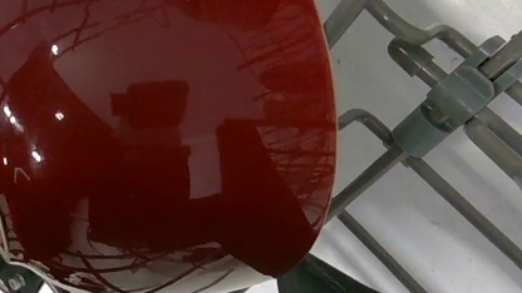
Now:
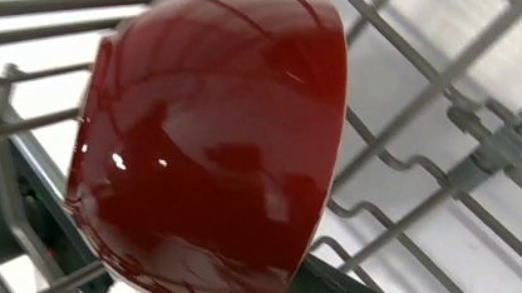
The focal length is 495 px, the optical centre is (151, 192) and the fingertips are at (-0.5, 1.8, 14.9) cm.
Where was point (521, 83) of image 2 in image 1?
[486, 4]
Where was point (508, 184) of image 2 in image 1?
[468, 144]
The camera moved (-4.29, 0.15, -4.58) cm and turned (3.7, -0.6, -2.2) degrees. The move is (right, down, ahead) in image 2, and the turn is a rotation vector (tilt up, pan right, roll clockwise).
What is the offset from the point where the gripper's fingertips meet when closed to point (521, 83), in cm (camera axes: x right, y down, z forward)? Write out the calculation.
Same point in image 1: (486, 4)
Lens distortion: small
With the camera's turn undone = (486, 4) rotated by (-3.7, 0.6, 2.2) degrees = (493, 51)
Shift in y = 51 - 83 = -32 px
Pixels from centre = 51 - 192 = -141 px
Depth = (focal length * move down - pixels from centre * move ahead) / shift = (495 * 0.15 - (-141) * (-4.58)) / (-32) = (74.25 - 645.78) / (-32) = -571.53 / (-32) = 17.9 cm
Right of the camera ≈ 13.6 cm
Down from the camera ≈ -4.0 cm
Offset = (right, down, depth) - fingertips = (13.6, -4.0, 17.9) - (-0.5, 1.8, 14.9) = (14.1, -5.8, 3.0) cm
If I closed now, would that point be between the fingertips? no
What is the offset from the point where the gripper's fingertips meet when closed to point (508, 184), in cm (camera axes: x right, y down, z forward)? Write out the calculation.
Same point in image 1: (468, 144)
Lens distortion: small
With the camera's turn undone = (468, 144) rotated by (-3.7, 0.6, 2.2) degrees = (475, 188)
Shift in x = 475 - 508 = -33 px
Pixels from centre = 475 - 151 = 324 px
Depth = (focal length * move right - pixels from centre * move ahead) / shift = (495 * (-4.29) - 324 * (-4.58)) / (-33) = (-2123.55 - (-1483.92)) / (-33) = -639.63 / (-33) = 19.4 cm
Right of the camera ≈ 14.2 cm
Down from the camera ≈ -0.3 cm
Offset = (right, down, depth) - fingertips = (14.2, -0.3, 19.4) - (-0.5, 1.8, 14.9) = (14.7, -2.1, 4.5) cm
If I closed now, would that point be between the fingertips? no
